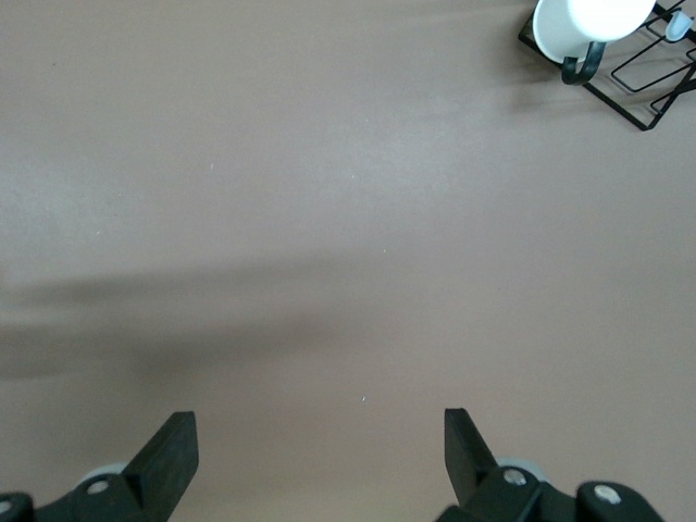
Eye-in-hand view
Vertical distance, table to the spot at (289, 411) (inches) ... 0
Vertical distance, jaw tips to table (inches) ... 17
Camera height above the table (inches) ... 23
